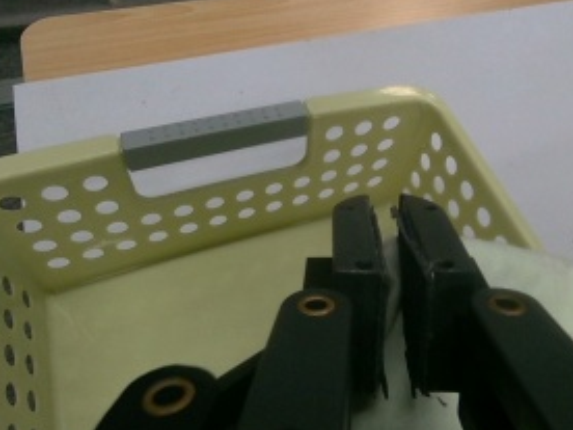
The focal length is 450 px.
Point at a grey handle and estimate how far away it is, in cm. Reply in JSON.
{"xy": [165, 144], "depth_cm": 18.2}
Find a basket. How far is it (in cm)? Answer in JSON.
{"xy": [86, 283], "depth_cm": 22.4}
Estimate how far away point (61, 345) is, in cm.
20.8
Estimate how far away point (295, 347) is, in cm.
6.2
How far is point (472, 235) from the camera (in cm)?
21.1
